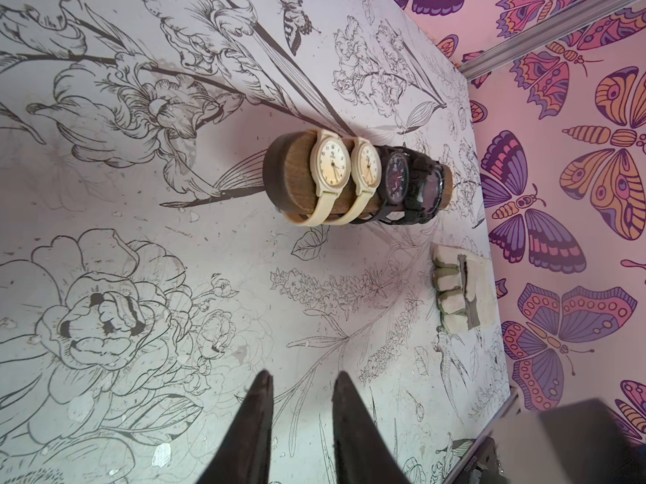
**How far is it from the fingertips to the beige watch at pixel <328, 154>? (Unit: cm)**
That's about 12.5 centimeters.

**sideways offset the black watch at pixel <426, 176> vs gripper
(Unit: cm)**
10.5 centimeters right or so.

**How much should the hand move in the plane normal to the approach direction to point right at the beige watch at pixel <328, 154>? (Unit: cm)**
It's 1.4 centimeters right and 4.6 centimeters up in the gripper's frame.

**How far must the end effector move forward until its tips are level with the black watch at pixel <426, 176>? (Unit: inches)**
Around 6.9 inches forward.

